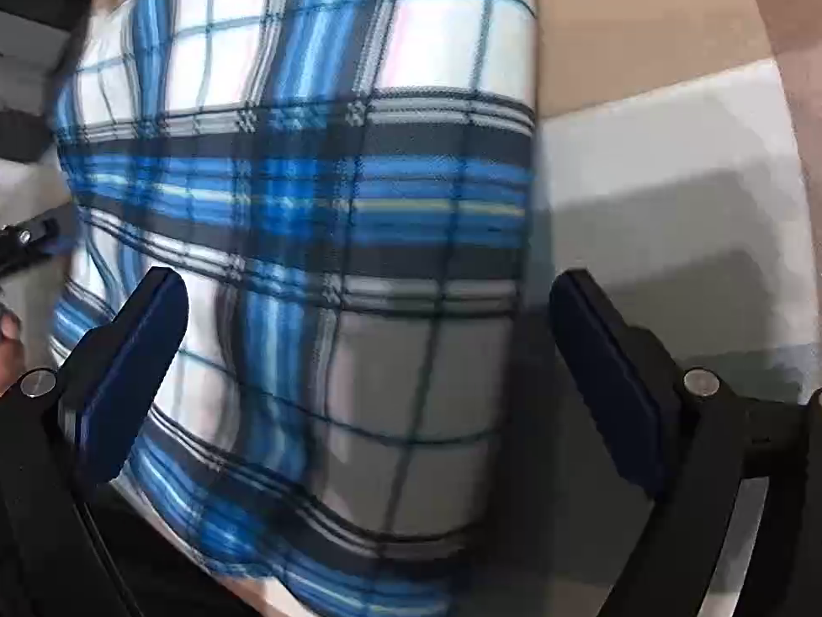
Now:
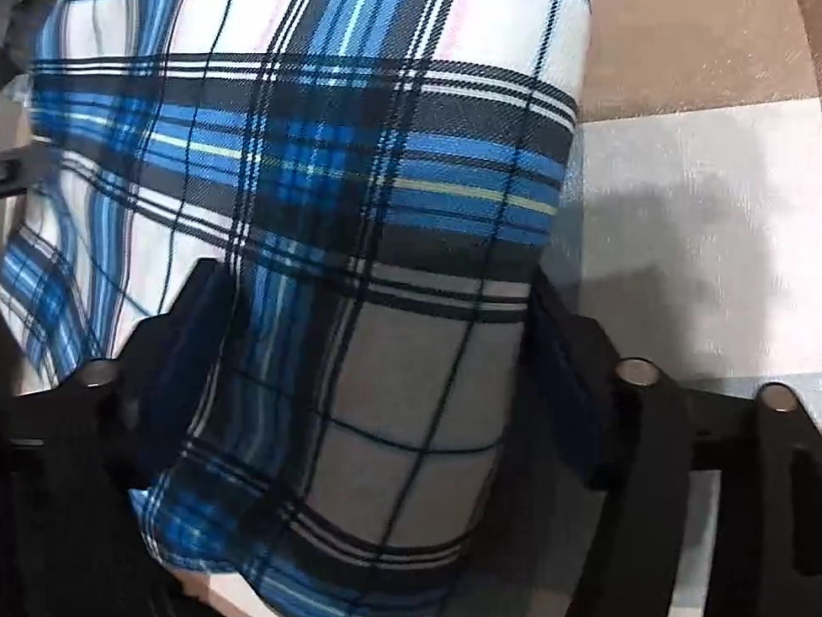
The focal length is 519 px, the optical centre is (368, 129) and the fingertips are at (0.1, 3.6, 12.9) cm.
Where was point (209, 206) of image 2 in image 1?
[209, 245]
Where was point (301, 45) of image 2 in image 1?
[269, 91]
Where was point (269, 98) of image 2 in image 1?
[248, 143]
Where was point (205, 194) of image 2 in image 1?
[206, 234]
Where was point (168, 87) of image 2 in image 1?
[169, 142]
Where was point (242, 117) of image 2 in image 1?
[229, 162]
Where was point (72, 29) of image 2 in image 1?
[85, 98]
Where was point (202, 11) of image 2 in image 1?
[186, 71]
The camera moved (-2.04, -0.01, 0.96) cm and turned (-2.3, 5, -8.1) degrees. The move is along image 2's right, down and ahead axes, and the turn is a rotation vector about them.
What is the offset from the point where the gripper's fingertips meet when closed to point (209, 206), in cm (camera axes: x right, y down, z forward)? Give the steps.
Match in image 1: (209, 245)
Lens distortion: small
Corrected for the turn = (209, 245) rotated by (2.3, -5, 8.1) degrees = (146, 199)
Shift in x = 146 - 209 = -63 px
Pixels from centre = 146 - 368 = -222 px
Depth = (focal length · move right - pixels from centre · move ahead) / shift = (519 · (-2.04) - (-222) · 0.96) / (-63) = (-1058.76 - (-213.12)) / (-63) = -845.64 / (-63) = 13.4 cm
Right of the camera ≈ -4.3 cm
Down from the camera ≈ 2.1 cm
Offset = (right, down, depth) - fingertips = (-4.3, 2.1, 13.4) - (0.1, 3.6, 12.9) = (-4.4, -1.5, 0.5) cm
Would closing now pinch that exact spot? maybe
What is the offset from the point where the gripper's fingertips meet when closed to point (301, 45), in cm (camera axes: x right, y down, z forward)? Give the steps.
Match in image 1: (269, 91)
Lens distortion: small
Corrected for the turn = (269, 91) rotated by (2.3, -5, 8.1) degrees = (229, 52)
Shift in x = 229 - 301 = -72 px
Pixels from centre = 229 - 368 = -139 px
Depth = (focal length · move right - pixels from centre · move ahead) / shift = (519 · (-2.04) - (-139) · 0.96) / (-72) = (-1058.76 - (-133.44)) / (-72) = -925.32 / (-72) = 12.9 cm
Right of the camera = (x - centre x) · depth / focal length = (301 - 368) · 12.9 / 519 = -1.7 cm
Down from the camera = (y - centre y) · depth / focal length = (45 - 129) · 12.9 / 519 = -2.1 cm
Offset = (right, down, depth) - fingertips = (-1.7, -2.1, 12.9) - (0.1, 3.6, 12.9) = (-1.8, -5.7, 0.0) cm
Would closing now pinch that exact spot? no
